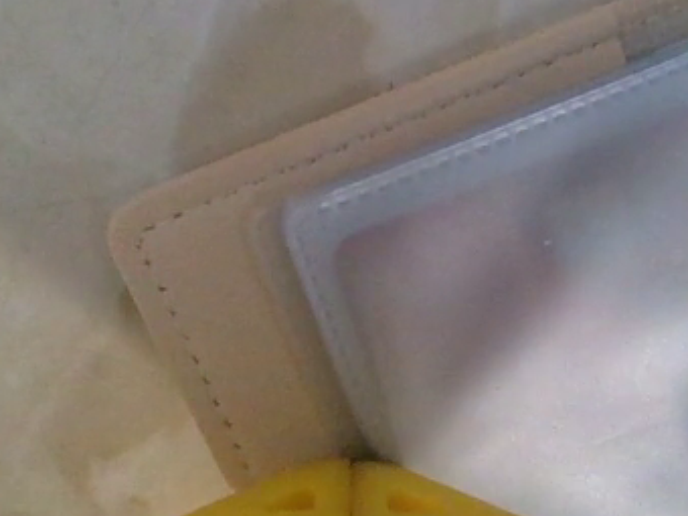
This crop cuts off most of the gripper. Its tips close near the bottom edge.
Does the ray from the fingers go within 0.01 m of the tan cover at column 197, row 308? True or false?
false
